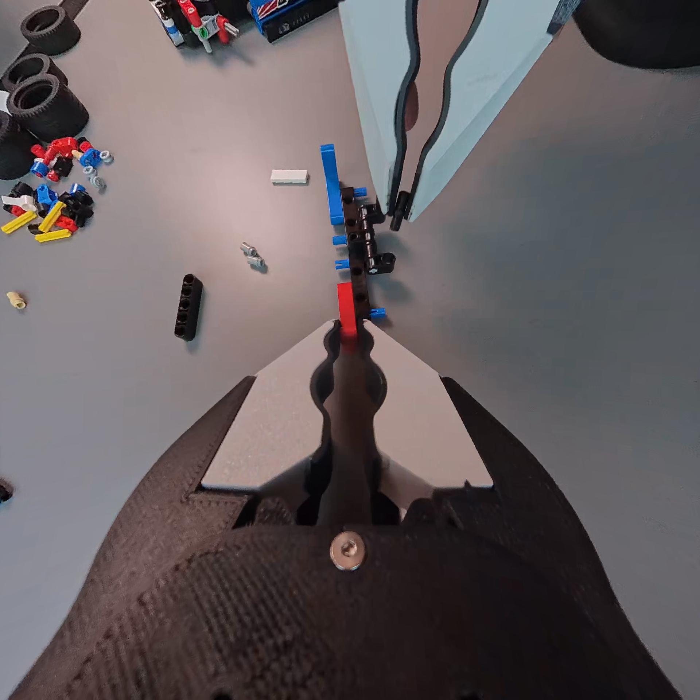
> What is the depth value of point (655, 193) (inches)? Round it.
6 inches
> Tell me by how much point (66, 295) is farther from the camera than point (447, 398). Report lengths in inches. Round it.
4 inches
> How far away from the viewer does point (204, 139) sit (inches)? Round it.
8 inches
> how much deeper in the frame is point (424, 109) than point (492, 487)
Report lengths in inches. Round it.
5 inches
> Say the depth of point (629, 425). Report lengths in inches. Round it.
5 inches
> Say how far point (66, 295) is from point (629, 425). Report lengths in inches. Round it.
12 inches
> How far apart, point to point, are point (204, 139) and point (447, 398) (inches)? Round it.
10 inches
